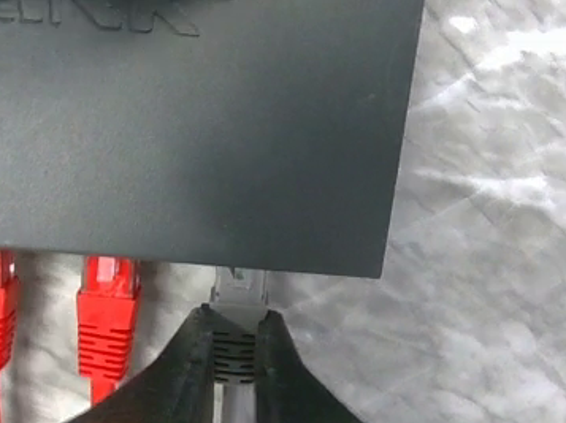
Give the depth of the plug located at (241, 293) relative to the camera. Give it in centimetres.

13.9 centimetres

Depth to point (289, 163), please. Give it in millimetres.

125 millimetres

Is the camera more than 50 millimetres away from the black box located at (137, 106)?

yes

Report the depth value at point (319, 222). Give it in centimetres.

12.7 centimetres

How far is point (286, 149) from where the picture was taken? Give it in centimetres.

12.4 centimetres

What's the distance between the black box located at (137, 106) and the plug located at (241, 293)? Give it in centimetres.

4.7 centimetres

